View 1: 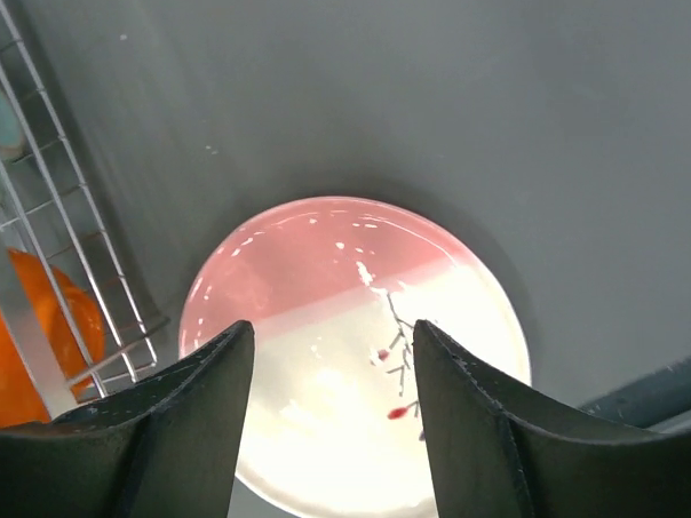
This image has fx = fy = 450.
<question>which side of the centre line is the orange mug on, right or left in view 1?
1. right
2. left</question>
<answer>2.</answer>
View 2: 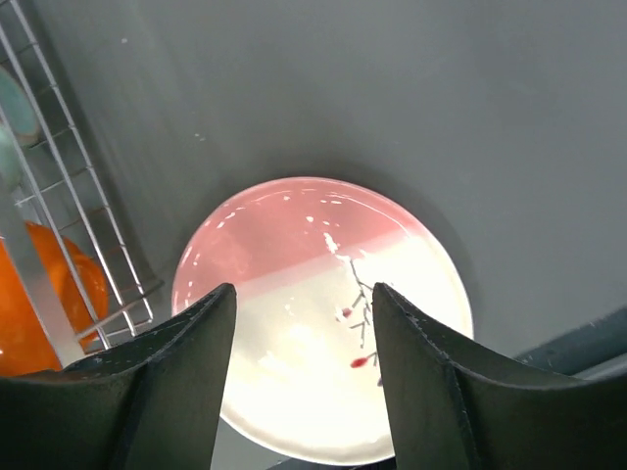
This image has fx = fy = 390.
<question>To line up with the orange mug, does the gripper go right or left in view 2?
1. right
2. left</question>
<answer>2.</answer>
